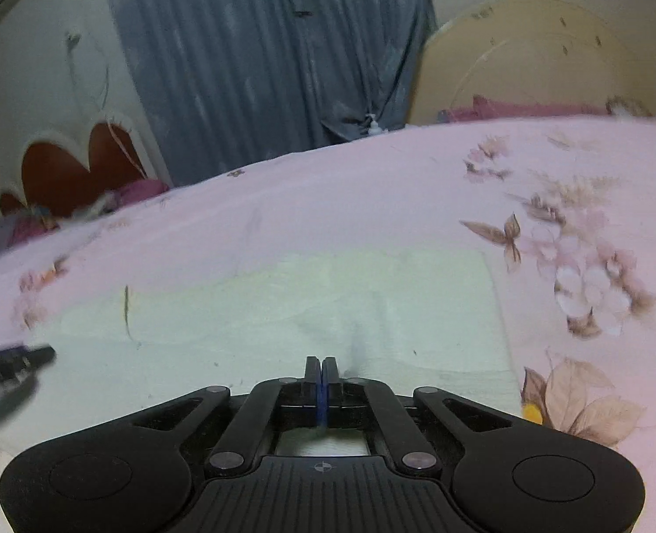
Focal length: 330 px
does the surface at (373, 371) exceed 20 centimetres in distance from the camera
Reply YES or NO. NO
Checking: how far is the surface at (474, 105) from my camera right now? about 128.5 centimetres
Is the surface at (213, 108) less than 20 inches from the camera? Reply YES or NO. NO
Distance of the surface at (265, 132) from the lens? about 136.8 centimetres
